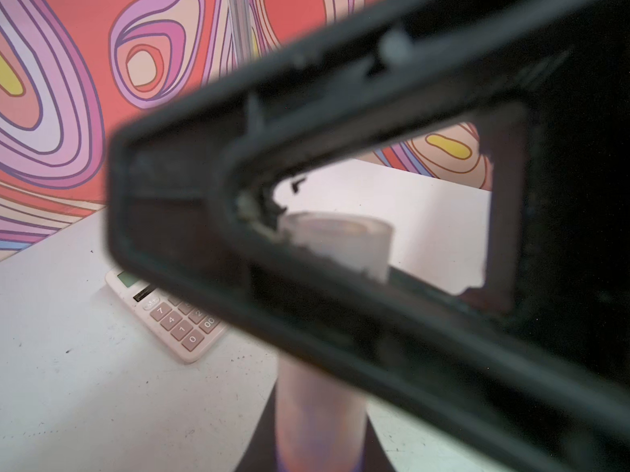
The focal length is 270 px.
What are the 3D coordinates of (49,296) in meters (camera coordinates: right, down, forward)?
(-0.330, 0.070, 0.335)

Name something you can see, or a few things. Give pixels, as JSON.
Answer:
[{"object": "pale cap", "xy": [336, 244]}, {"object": "purple pen", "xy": [320, 468]}]

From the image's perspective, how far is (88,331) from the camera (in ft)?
0.98

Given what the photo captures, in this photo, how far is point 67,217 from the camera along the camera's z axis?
1.514 feet

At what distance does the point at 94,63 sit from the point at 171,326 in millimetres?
444

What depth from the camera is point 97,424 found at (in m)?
0.24

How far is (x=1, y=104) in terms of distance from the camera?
365mm

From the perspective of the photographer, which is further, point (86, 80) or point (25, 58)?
point (86, 80)

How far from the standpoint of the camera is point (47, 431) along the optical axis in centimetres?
23.2

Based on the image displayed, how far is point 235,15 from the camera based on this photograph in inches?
25.18

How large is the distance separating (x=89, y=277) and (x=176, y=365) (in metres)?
0.19

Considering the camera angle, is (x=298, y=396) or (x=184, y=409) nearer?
(x=298, y=396)

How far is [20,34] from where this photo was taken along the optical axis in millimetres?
362

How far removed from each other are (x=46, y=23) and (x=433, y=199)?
2.144 ft

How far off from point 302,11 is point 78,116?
470mm

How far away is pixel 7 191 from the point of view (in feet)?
1.29

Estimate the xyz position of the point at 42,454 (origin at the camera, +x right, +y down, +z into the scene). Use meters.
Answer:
(-0.221, 0.165, 0.221)

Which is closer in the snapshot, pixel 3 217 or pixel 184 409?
pixel 184 409
